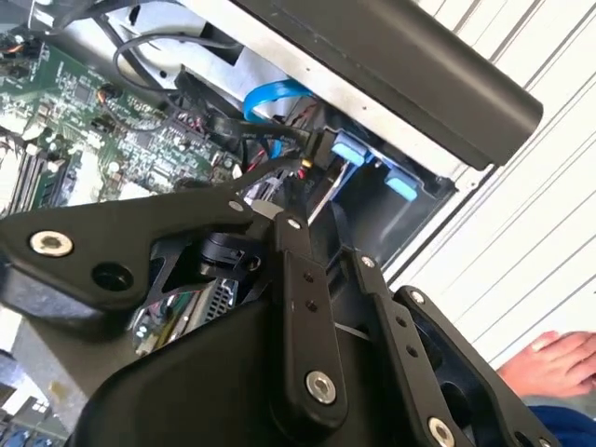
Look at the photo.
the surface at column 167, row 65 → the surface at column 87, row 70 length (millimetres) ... 63
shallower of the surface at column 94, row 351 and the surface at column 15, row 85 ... surface at column 94, row 351
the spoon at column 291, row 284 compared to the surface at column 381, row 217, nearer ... Not in this picture
